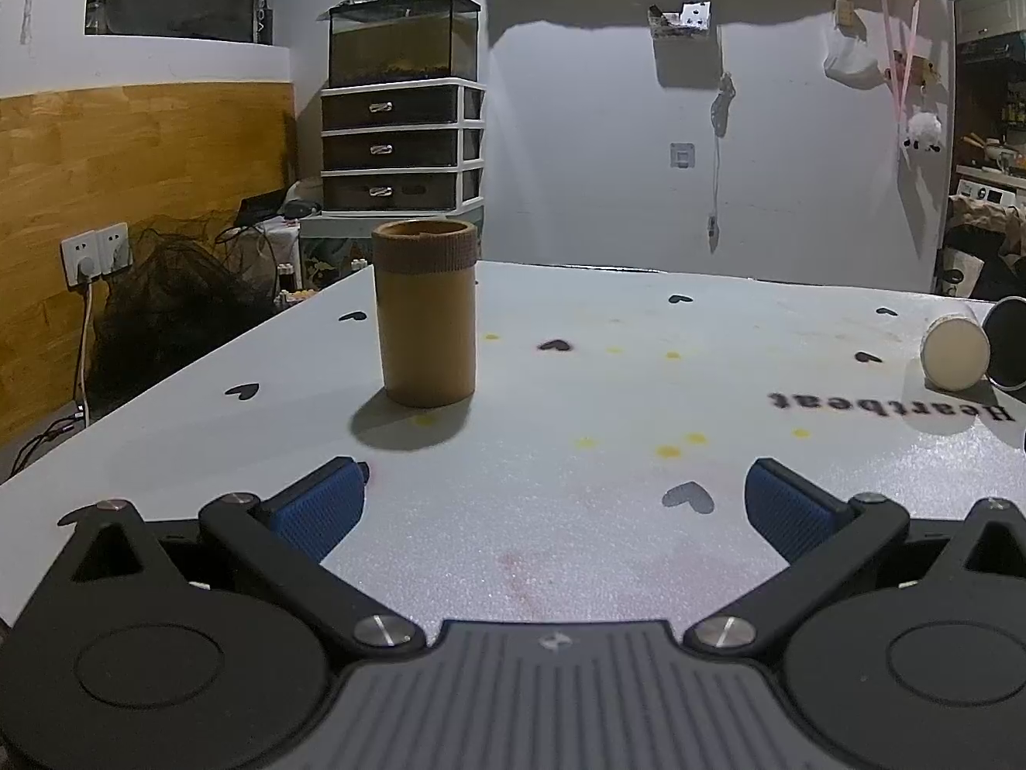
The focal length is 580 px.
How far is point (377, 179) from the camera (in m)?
1.149
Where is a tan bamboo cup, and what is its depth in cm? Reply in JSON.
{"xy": [424, 260], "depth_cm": 35.6}
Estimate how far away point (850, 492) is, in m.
0.291
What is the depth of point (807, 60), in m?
1.093
